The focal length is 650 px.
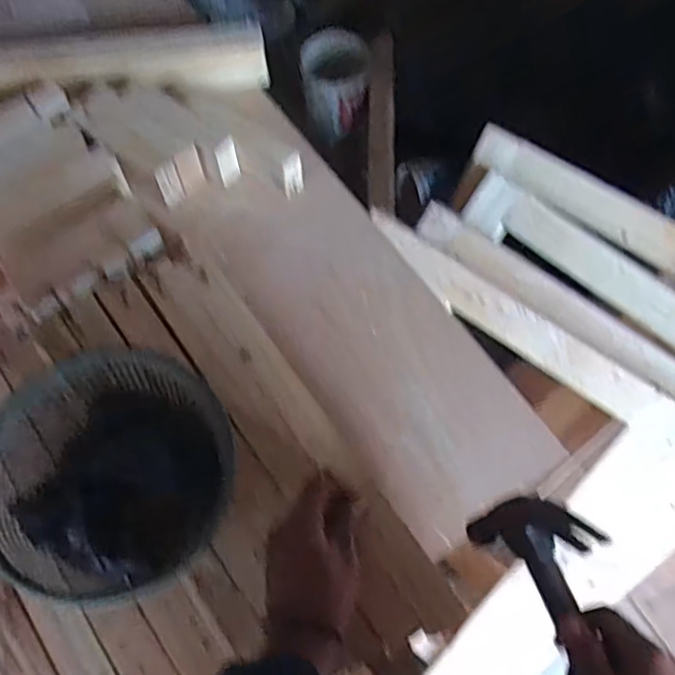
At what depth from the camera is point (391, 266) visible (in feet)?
2.38

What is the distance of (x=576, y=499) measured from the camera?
3.036 feet

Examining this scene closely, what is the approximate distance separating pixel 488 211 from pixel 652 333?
0.30 m

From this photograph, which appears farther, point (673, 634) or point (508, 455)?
point (673, 634)

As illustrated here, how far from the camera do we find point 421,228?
3.420ft

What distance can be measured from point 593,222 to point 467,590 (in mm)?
653

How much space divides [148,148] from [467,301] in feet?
1.61

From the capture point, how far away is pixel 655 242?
0.92m

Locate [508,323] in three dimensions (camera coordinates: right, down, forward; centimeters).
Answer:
(24.5, -2.0, 93.7)

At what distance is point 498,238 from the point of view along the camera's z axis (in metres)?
1.02

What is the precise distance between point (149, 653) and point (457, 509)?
0.979 feet

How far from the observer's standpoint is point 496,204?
100.5 centimetres

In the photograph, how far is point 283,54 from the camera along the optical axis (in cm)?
194.0

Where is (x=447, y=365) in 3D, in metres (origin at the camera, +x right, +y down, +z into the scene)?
(0.114, 0.029, 0.677)

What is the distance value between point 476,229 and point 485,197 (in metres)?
0.05

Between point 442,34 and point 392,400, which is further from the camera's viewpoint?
point 442,34

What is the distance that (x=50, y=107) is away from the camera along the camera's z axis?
762mm

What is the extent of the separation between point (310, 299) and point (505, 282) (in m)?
0.40

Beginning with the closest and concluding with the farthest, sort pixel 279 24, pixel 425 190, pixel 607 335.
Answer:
pixel 607 335, pixel 425 190, pixel 279 24

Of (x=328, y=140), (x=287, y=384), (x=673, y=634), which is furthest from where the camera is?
(x=328, y=140)

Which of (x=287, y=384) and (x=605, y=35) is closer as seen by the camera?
(x=287, y=384)

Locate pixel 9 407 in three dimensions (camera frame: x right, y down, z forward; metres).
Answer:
(-0.302, 0.064, 0.603)

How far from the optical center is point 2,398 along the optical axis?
60.6 centimetres
